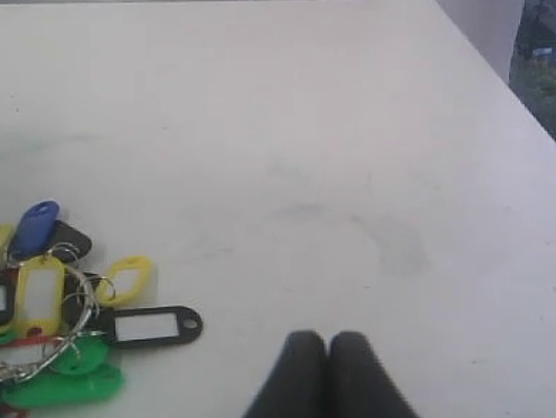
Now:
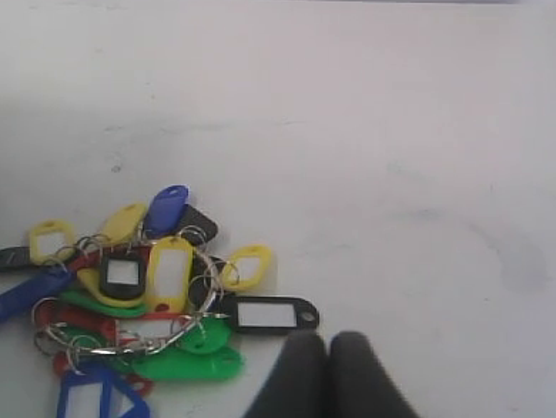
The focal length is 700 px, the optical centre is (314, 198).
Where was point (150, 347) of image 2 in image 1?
[21, 374]
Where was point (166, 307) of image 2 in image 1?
[38, 330]
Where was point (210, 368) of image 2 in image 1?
[88, 389]
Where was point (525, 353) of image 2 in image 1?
[404, 336]
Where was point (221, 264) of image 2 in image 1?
[96, 280]
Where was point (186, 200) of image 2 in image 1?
[56, 216]
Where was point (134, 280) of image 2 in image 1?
[2, 305]
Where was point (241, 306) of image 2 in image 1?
[119, 320]
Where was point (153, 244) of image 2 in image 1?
[21, 266]
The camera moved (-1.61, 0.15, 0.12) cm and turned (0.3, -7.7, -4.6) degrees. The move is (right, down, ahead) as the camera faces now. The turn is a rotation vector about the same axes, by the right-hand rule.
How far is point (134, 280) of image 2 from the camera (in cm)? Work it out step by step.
In image 1: (2, 305)
Lens distortion: small
Without the rotation = (2, 305) rotated by (-0.3, 7.7, 4.6) degrees = (102, 283)
Parallax in x = 102 - 134 = -32 px
Pixels from centre = 102 - 314 = -212 px
Depth = (focal length * move right - pixels from centre * move ahead) / parallax = (700 * (-1.61) - (-212) * 0.12) / (-32) = (-1127 - (-25.44)) / (-32) = -1101.56 / (-32) = 34.4 cm
